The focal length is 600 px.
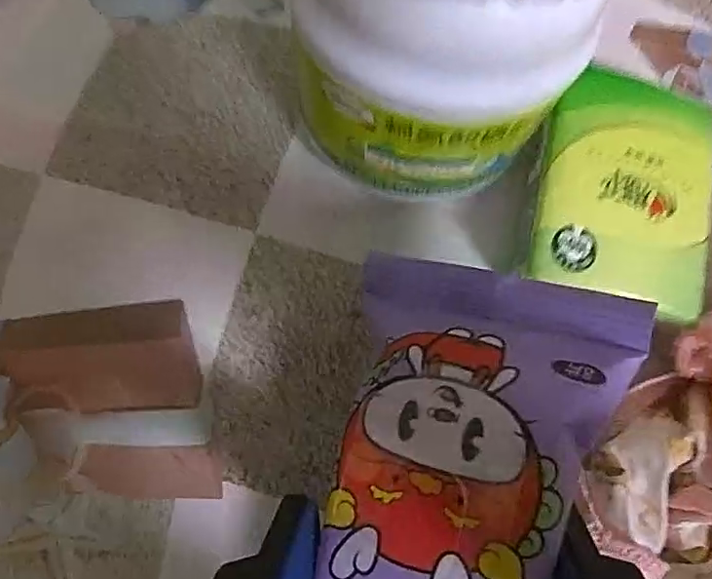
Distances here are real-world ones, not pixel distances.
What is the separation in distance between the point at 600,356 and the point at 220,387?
0.300 feet

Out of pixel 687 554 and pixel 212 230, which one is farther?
pixel 212 230

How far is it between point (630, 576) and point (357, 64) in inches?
3.72

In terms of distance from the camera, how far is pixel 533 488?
96 millimetres

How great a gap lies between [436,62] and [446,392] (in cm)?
5.8

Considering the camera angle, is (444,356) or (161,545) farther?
(161,545)

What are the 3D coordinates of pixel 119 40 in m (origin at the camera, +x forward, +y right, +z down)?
(0.163, -0.074, -0.078)

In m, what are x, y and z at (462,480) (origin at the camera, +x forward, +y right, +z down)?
(0.100, 0.018, 0.033)

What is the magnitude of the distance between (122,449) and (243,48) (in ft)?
0.38

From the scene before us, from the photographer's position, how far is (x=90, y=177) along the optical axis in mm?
155

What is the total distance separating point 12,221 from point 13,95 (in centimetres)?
4.3

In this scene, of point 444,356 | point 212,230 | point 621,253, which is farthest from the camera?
point 212,230

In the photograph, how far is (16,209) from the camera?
153 millimetres

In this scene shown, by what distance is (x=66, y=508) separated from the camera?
0.458 ft

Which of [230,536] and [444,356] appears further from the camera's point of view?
[230,536]

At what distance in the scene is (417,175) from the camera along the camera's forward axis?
12.9cm

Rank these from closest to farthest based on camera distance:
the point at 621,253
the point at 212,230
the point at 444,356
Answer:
1. the point at 444,356
2. the point at 621,253
3. the point at 212,230

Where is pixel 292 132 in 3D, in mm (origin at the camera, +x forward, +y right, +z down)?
(159, -18, -43)

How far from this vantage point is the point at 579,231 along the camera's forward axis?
0.13 meters

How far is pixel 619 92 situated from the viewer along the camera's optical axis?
0.460 feet

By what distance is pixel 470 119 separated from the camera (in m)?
0.10

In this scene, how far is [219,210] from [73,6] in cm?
9.4

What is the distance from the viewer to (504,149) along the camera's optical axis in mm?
120
